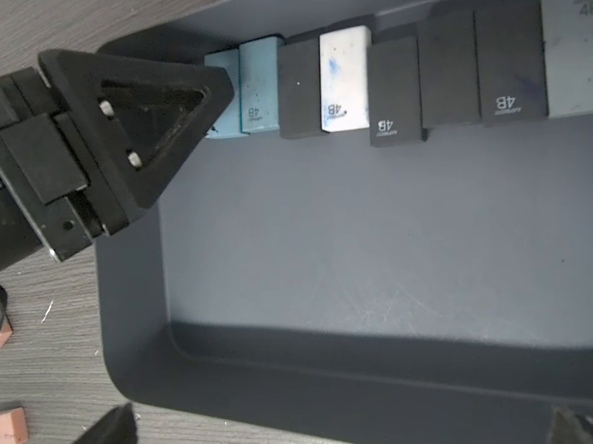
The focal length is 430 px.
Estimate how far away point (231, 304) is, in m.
0.253
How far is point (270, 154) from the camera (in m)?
0.236
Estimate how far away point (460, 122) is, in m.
0.183
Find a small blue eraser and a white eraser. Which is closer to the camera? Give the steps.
Small blue eraser: pixel (259, 54), depth ≈ 22.8 cm
White eraser: pixel (343, 46), depth ≈ 20.6 cm
Depths: 20.6 < 22.8
Answer: white eraser
